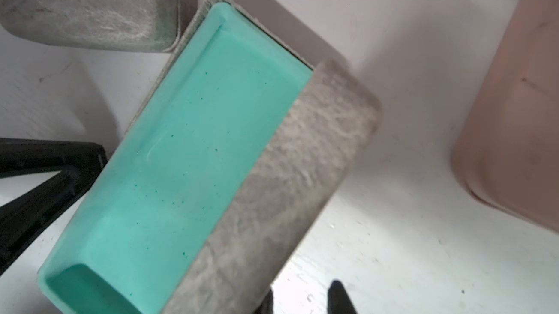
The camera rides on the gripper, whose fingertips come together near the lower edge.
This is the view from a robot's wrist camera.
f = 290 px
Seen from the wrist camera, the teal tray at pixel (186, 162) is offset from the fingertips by 2.1 inches left.
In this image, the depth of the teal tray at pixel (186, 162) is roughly 5.5 inches.
